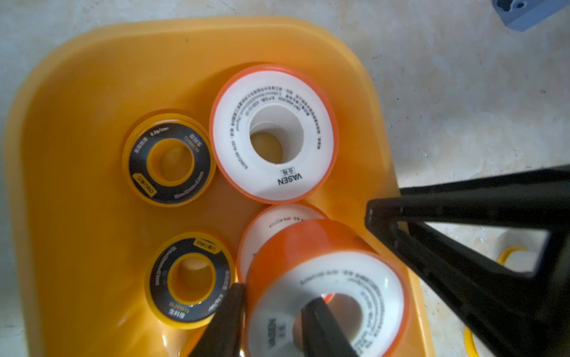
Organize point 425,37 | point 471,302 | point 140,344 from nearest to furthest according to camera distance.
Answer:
point 471,302
point 140,344
point 425,37

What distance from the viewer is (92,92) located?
0.095 m

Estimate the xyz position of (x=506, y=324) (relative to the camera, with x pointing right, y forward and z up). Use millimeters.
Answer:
(72, 62, -43)

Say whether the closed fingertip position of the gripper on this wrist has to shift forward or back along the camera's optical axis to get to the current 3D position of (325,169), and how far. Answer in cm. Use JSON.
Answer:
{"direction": "forward", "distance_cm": 1.7}

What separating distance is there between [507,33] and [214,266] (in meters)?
0.378

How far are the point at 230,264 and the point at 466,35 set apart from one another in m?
0.317

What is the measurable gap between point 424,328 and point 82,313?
0.164m

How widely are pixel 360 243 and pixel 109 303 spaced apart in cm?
13.0

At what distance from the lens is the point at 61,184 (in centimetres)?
9.2

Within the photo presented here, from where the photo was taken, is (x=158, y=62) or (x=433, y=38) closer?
(x=158, y=62)

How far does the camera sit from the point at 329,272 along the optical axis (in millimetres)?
70

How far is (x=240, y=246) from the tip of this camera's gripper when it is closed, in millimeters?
38

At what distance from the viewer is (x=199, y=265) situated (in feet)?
0.446

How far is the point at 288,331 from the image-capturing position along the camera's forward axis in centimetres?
7.2

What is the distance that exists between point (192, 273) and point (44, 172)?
9.0 cm

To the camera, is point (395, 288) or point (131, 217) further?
point (131, 217)

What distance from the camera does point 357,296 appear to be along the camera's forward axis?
0.242ft

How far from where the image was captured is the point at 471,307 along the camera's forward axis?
69mm

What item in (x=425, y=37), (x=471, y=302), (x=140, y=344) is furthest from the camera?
(x=425, y=37)

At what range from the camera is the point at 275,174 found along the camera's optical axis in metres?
0.108

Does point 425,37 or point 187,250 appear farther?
point 425,37

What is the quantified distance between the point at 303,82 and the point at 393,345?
122 millimetres

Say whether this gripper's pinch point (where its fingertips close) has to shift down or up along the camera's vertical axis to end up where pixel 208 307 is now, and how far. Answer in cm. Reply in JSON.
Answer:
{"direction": "down", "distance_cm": 2.3}

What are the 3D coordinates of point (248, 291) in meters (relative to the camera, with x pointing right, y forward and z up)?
(-0.011, 0.077, -0.041)

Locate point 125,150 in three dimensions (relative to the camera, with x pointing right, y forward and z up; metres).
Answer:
(-0.094, 0.124, 0.017)

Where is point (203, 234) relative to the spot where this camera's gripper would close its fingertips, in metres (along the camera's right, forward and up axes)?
(-0.047, 0.031, 0.017)

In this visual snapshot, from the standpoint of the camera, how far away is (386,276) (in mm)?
73
